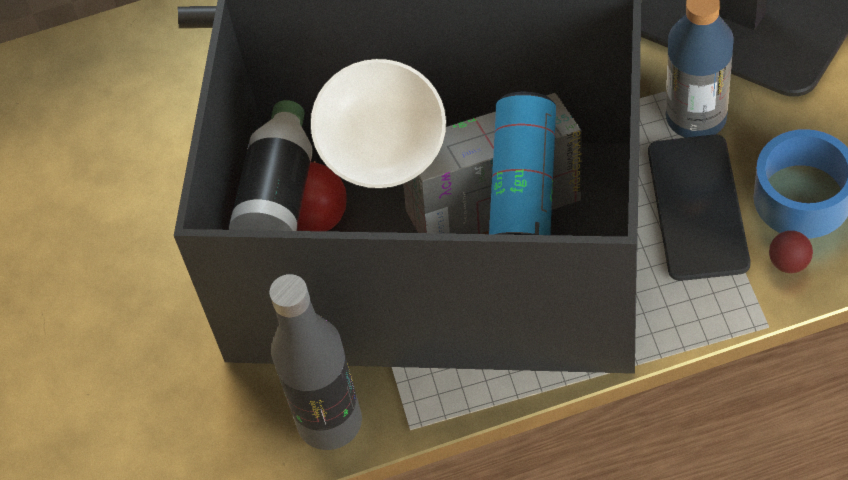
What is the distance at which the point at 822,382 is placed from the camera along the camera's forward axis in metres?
2.497

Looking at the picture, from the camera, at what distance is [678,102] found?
65.66 inches

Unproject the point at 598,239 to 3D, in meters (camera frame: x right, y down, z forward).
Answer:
(0.140, 0.000, 1.395)

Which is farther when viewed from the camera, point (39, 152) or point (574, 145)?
point (39, 152)

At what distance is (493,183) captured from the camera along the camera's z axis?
4.959 feet

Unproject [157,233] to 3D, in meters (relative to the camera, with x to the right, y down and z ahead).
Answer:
(-0.262, -0.006, 1.710)

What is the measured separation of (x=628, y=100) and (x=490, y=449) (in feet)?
3.125

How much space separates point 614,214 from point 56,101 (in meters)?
0.597

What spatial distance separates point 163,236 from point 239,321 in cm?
19.5

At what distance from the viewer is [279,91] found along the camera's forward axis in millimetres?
1681

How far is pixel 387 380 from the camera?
1597 mm

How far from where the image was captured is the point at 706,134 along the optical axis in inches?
66.91

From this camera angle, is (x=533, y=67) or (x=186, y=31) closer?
(x=533, y=67)

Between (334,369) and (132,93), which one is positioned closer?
(334,369)

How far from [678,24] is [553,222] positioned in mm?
221

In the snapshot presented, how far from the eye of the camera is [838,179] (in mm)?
1659

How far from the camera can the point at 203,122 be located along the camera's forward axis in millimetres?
1501
